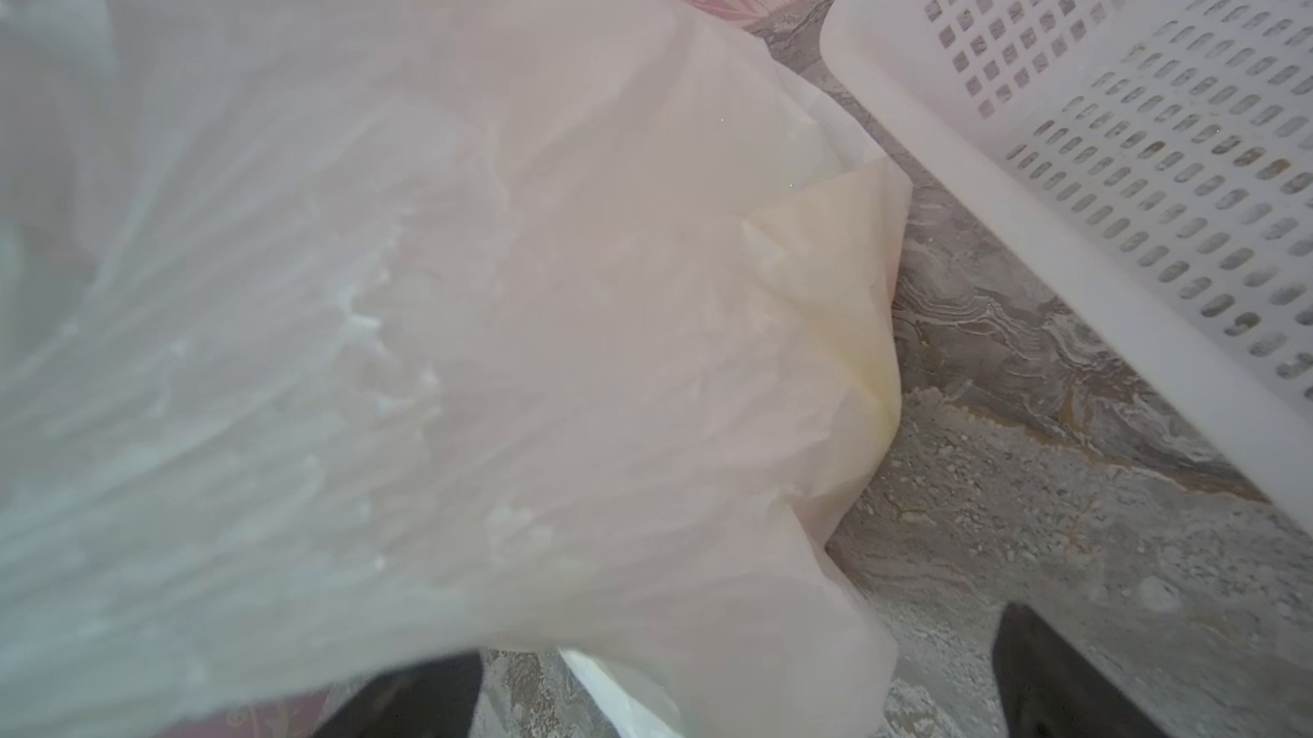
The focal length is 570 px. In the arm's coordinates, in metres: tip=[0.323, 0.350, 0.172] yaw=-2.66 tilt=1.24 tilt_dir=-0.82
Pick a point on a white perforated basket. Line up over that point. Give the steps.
White perforated basket: pixel (1231, 170)
Spot straight below the gripper: (1009, 720)
Offset right in the image ≈ 0.137 m
Offset up in the image ≈ 0.158 m
Image right, in the arm's axes = (cos(yaw), sin(yaw)) = (cos(-2.66), sin(-2.66)) = (-0.886, -0.463)
Image up, in the arm's axes = (-sin(yaw), cos(yaw)) = (0.463, -0.886)
Move = offset right · image right + offset up · image up = 0.137 · (-0.886, -0.463) + 0.158 · (0.463, -0.886) = (-0.048, -0.203) m
New position = tip + move = (0.323, 0.350) + (-0.048, -0.203) = (0.275, 0.147) m
Length of the move = √((-0.048)² + (-0.203)²) = 0.209 m
Lined up before the move (within 0.02 m)? 0.209 ≥ 0.02, so no
